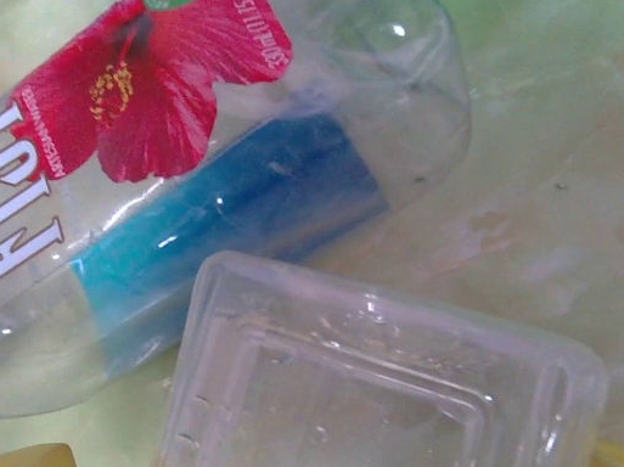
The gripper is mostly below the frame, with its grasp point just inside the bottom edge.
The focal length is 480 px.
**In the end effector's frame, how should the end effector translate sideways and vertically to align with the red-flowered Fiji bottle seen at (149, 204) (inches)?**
1.0in left, 2.0in up

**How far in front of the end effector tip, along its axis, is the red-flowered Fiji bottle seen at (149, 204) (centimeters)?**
0.6cm

